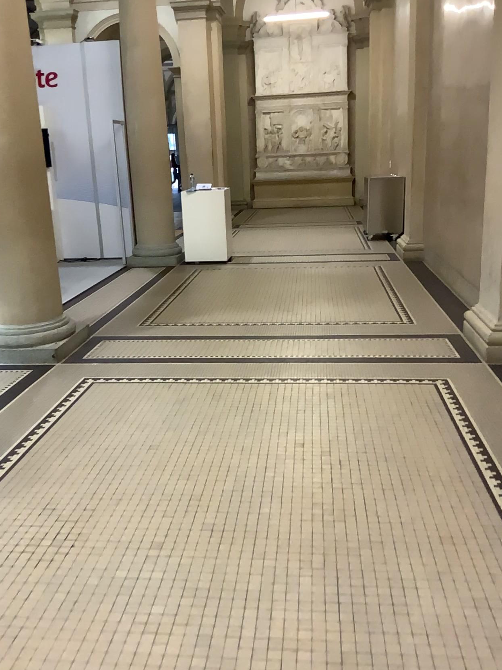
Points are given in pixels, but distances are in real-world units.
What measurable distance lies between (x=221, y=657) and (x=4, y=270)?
141 inches

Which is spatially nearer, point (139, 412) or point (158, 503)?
point (158, 503)

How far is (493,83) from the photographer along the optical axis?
419 cm

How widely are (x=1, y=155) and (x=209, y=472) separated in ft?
9.43

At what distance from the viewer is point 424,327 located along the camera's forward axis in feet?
16.2

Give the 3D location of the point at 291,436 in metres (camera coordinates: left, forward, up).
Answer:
(-0.21, 3.42, -0.54)

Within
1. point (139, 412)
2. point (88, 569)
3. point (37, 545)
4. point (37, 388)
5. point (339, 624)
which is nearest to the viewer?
point (339, 624)

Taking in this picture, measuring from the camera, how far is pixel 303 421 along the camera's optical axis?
3605 mm

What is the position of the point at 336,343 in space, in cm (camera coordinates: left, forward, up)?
(-63, 474, -6)

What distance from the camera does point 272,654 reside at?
1.97 meters

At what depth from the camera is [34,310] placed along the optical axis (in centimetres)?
488

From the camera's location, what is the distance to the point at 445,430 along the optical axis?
3.40 meters

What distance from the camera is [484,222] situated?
4.49 meters

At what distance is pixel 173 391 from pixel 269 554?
185 centimetres

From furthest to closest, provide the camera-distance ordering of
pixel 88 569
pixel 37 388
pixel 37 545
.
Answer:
pixel 37 388
pixel 37 545
pixel 88 569

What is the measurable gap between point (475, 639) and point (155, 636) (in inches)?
38.8

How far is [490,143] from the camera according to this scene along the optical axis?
4.31 m

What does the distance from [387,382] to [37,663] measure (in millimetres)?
2711

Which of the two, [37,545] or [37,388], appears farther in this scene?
[37,388]

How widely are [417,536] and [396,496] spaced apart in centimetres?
29

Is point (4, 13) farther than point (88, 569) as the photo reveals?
Yes

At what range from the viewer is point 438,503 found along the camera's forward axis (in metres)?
2.73

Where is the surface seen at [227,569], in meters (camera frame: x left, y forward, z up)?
(0.08, 2.36, -0.85)
